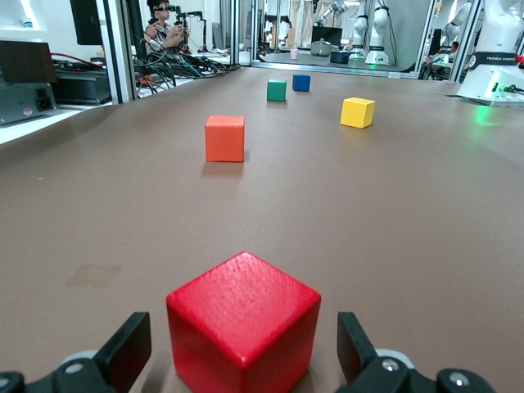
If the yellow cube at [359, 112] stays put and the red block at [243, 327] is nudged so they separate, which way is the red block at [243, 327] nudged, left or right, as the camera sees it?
left
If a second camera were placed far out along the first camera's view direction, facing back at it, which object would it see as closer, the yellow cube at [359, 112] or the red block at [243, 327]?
the yellow cube
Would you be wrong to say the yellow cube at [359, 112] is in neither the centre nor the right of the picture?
yes
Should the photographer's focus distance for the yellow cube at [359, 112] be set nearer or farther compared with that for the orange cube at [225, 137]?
farther
